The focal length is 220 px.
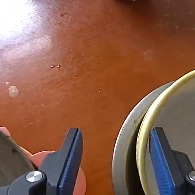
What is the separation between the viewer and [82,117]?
20.3 centimetres

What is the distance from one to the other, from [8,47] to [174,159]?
0.23 meters

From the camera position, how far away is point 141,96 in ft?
0.69

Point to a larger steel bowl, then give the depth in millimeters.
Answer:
(125, 170), 137 millimeters

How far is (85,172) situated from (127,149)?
0.06 metres

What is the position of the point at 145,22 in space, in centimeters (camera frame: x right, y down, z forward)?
(6.0, -9.4, 26.1)

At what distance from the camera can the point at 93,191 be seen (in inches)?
6.74

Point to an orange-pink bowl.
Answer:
(78, 189)

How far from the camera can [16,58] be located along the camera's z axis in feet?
0.78

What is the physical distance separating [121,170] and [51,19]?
0.682ft

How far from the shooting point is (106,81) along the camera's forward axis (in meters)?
0.22

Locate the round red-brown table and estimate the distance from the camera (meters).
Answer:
(83, 41), 0.247 meters

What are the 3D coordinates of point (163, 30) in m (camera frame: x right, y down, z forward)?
(0.080, -0.081, 0.254)

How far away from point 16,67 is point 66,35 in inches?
2.76

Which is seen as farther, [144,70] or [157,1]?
[157,1]

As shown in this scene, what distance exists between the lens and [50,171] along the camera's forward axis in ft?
0.27

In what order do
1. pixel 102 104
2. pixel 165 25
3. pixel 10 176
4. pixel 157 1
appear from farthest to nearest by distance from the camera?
pixel 157 1 → pixel 165 25 → pixel 102 104 → pixel 10 176

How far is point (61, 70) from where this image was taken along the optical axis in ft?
0.75

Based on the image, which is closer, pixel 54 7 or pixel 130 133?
pixel 130 133

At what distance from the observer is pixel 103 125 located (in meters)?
0.20
